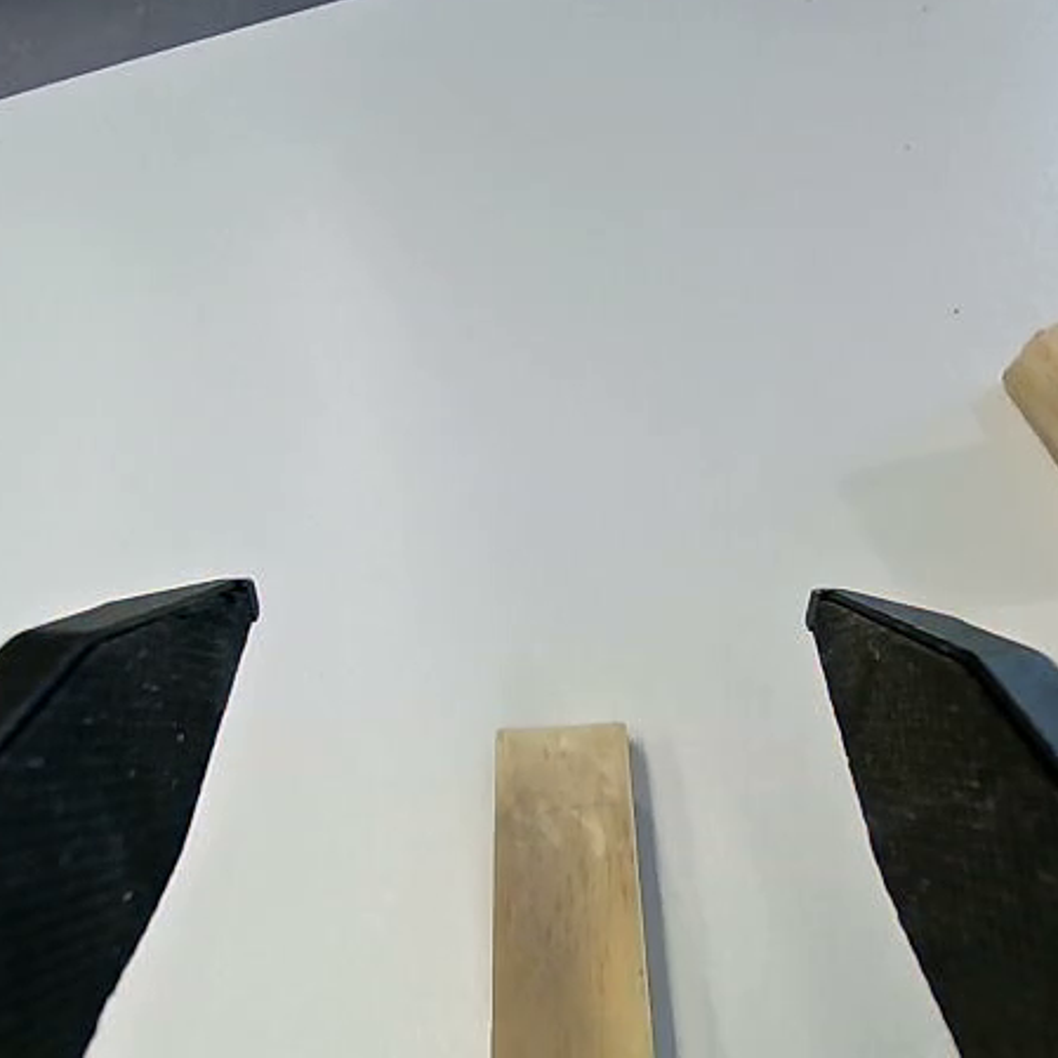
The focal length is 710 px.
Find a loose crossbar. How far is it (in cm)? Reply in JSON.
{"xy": [566, 884], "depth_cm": 12.5}
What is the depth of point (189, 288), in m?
0.255
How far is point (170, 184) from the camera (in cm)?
29.6
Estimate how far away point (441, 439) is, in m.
0.198
